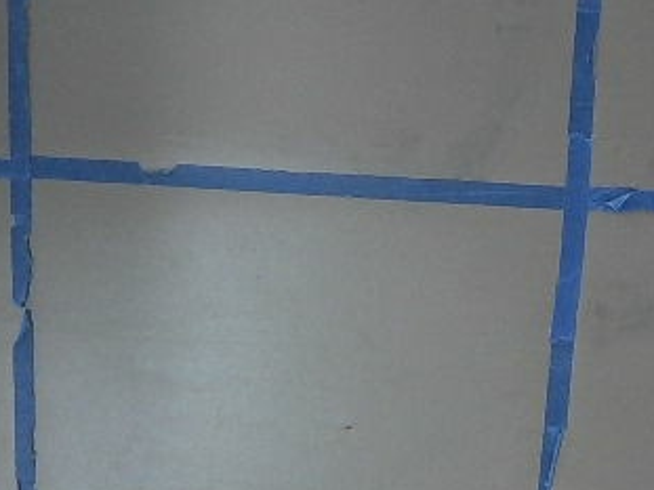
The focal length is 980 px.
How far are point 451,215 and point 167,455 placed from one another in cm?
17.1

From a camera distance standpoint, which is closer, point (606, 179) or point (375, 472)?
point (606, 179)

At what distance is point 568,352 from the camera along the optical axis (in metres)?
0.415

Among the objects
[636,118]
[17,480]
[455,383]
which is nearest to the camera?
[636,118]

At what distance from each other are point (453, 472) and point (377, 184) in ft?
0.437

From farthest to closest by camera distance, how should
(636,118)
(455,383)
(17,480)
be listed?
1. (17,480)
2. (455,383)
3. (636,118)

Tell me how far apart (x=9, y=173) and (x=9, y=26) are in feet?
0.208

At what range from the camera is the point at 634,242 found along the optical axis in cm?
40.4

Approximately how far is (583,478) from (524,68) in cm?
18.1

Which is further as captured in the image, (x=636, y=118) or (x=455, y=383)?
(x=455, y=383)

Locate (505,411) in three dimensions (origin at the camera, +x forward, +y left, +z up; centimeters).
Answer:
(42.3, -7.9, -7.3)

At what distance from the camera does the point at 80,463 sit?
0.462 metres

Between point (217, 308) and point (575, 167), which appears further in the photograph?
point (217, 308)

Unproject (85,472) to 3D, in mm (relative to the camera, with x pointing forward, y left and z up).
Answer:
(462, 112, -106)

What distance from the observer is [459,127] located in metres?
0.412

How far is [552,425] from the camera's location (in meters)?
0.420

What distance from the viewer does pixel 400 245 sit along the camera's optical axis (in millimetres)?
423

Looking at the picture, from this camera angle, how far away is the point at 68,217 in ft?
1.471

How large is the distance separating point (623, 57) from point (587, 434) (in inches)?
6.38

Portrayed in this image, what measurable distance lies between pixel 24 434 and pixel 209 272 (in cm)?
11.9

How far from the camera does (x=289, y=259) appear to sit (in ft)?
1.420

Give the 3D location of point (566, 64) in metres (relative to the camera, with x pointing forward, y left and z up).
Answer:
(0.401, -0.099, 0.075)

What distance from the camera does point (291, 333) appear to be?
43.7 cm
